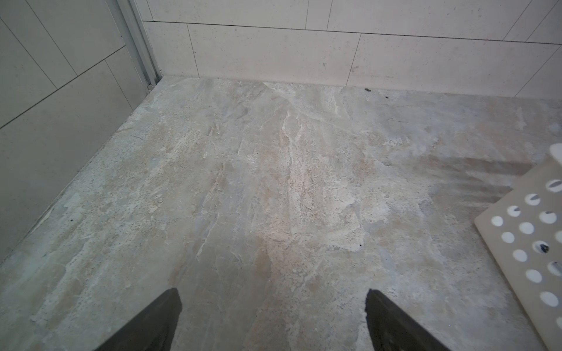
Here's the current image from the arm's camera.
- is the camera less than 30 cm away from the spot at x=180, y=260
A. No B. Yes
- B. Yes
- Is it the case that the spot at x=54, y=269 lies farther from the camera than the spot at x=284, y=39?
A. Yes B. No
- B. No
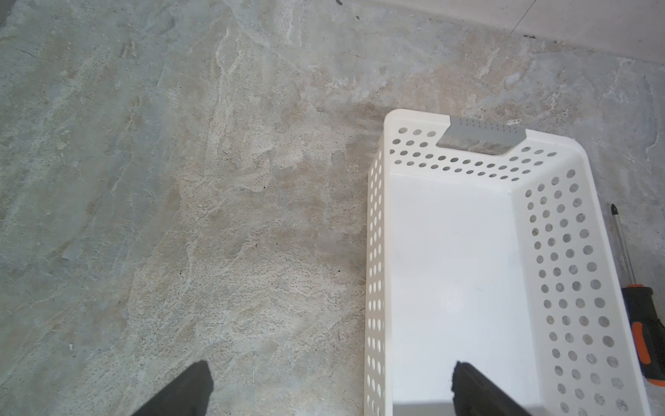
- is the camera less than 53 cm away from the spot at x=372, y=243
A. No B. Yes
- B. Yes
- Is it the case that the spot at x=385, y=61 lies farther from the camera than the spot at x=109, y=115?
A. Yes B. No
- A. Yes
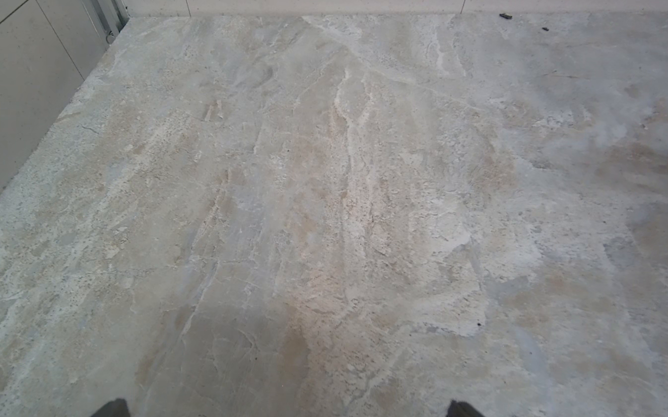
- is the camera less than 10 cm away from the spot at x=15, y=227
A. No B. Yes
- A. No
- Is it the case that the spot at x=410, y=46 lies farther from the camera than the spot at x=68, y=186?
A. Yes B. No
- A. Yes
